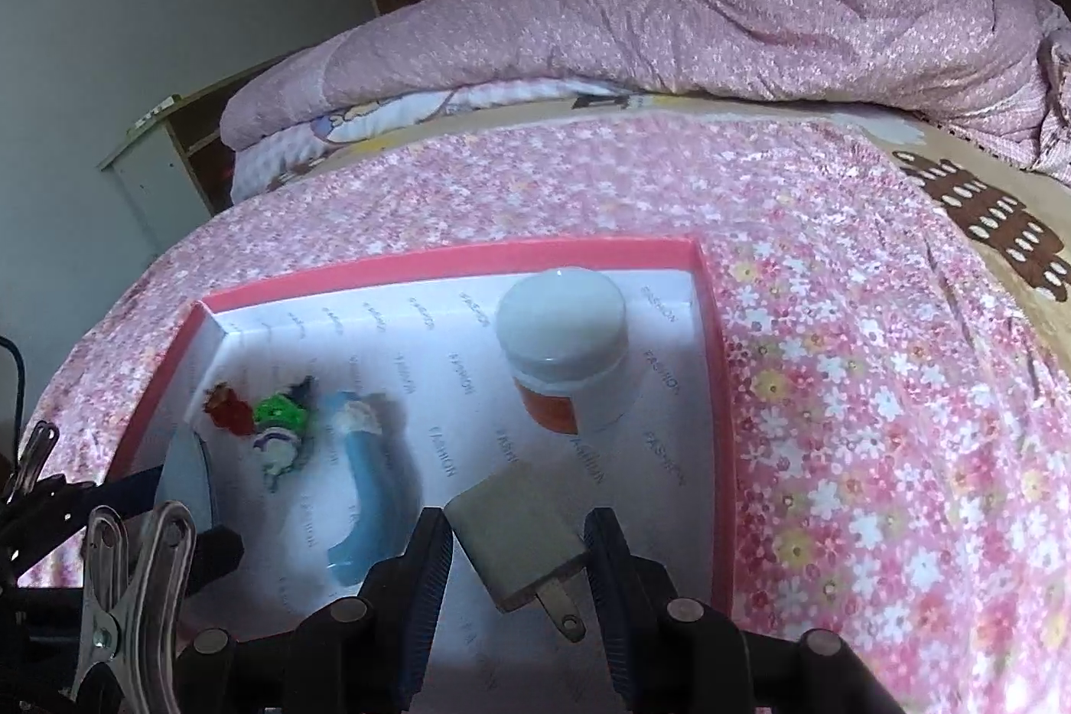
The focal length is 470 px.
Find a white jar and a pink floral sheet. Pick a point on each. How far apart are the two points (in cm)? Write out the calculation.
White jar: at (560, 324), depth ≈ 13.9 cm
Pink floral sheet: at (887, 534), depth ≈ 11.2 cm
Difference across the image ≈ 12.4 cm
Depth difference = 13.9 − 11.2 = 2.7 cm
Distance = √(difference across the image² + depth difference²) = √(12.4² + 2.7²) = 12.7 cm
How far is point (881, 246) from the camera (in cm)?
21.2
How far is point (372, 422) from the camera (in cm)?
17.0
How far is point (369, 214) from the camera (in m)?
0.356
